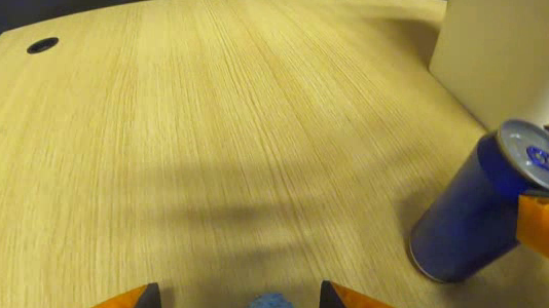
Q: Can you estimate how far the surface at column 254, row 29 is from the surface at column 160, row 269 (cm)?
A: around 35.7 centimetres
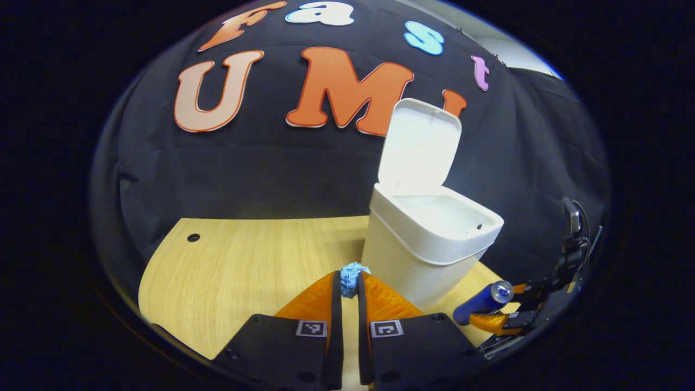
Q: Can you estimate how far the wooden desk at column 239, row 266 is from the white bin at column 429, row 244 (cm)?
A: around 49.5 centimetres
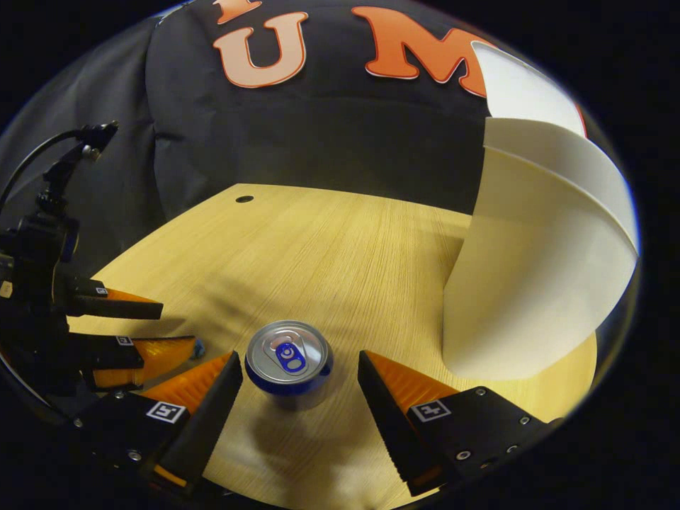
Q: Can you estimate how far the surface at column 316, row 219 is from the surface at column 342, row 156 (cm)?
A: around 22.6 centimetres
